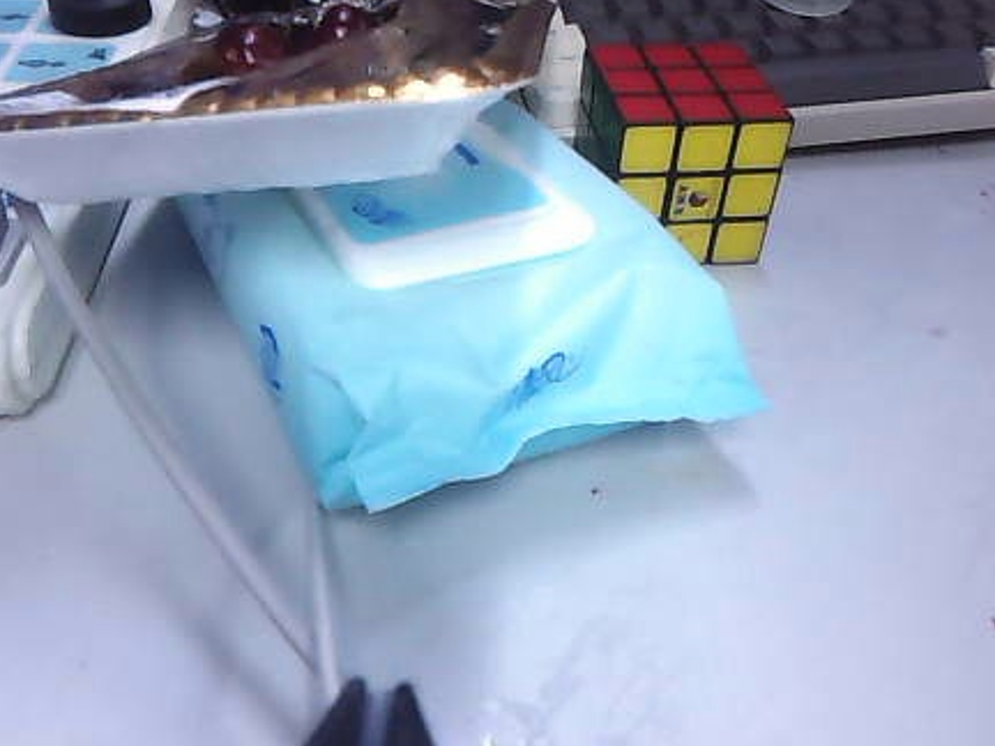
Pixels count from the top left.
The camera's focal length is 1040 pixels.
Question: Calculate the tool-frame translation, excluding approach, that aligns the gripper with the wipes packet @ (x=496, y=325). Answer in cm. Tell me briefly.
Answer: Shift 1.2 cm right and 5.3 cm down.

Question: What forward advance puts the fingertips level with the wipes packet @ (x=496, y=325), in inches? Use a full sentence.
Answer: The forward offset of the wipes packet @ (x=496, y=325) from the gripper's fingertips along the tool axis is 5.8 in.

